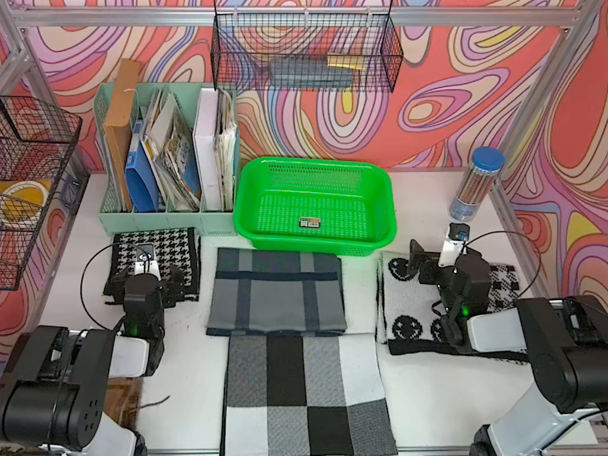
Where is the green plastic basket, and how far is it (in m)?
(290, 207), 1.143 m
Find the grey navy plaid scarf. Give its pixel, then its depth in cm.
(269, 292), 96.6 cm
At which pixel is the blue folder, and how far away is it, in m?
(142, 192), 0.984 m
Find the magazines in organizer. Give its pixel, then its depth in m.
(171, 144), 0.982 m
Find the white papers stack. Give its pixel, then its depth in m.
(214, 127), 0.952 m
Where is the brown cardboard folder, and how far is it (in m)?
(121, 120), 0.857 m
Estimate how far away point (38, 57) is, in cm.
98.8
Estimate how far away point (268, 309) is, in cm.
93.6
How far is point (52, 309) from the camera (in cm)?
97.6
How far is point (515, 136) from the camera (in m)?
1.148
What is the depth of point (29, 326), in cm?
98.9
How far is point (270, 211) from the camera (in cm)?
114.0
